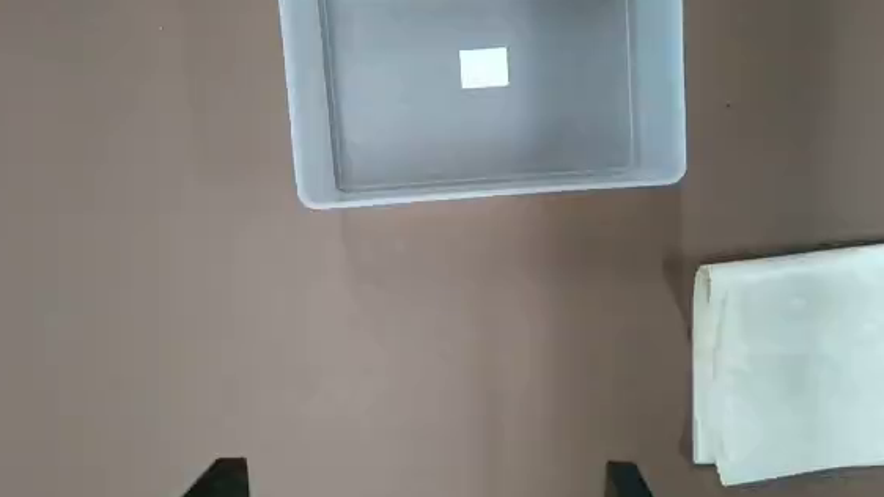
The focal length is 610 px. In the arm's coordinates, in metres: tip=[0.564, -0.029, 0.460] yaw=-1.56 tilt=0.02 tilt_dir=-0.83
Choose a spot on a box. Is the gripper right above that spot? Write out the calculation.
Box: pixel (296, 76)
Where the gripper would land: (454, 272)
Offset right in the image ≈ -0.131 m
Offset up in the image ≈ 0.175 m
Image right, in the arm's axes = (cos(yaw), sin(yaw)) = (cos(-1.56), sin(-1.56)) = (0.011, -1.000)
Image up, in the arm's axes = (-sin(yaw), cos(yaw)) = (1.000, 0.011)
Move = offset right × image right + offset up × image up = -0.131 × (0.011, -1.000) + 0.175 × (1.000, 0.011) = (0.174, 0.133) m
Target = tip + move = (0.564, -0.029) + (0.174, 0.133) = (0.738, 0.104) m
Length of the move = √(0.174² + 0.133²) = 0.219 m
Lined up (within 0.02 m)? 0.219 ≥ 0.02, so no
